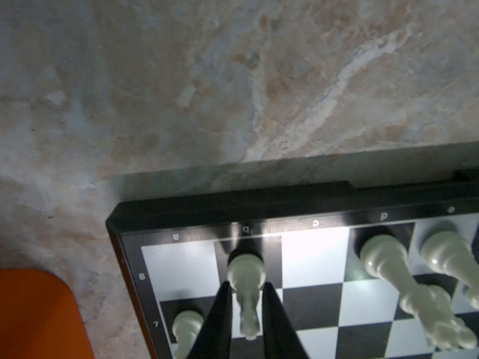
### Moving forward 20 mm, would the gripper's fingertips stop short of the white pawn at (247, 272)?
No

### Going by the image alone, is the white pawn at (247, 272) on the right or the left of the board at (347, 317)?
Left

